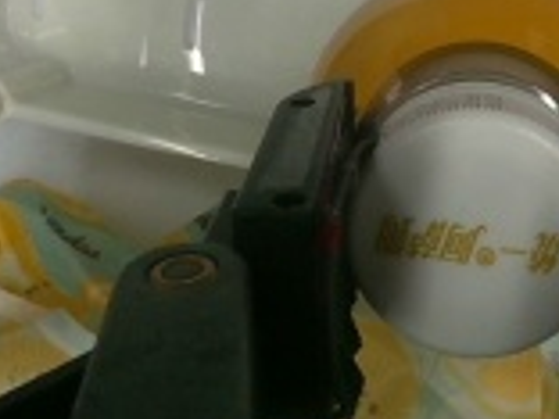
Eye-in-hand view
* **pixel (x=532, y=26) depth (from camera):** 0.116 m
* **distance from camera to pixel (x=48, y=202):** 0.238 m
* **viewer distance to pixel (x=209, y=184):** 0.284 m
* **estimated depth of pixel (x=48, y=324):** 0.207 m
* **distant one of pixel (x=395, y=316), pixel (x=213, y=188):** Pixel (x=213, y=188)
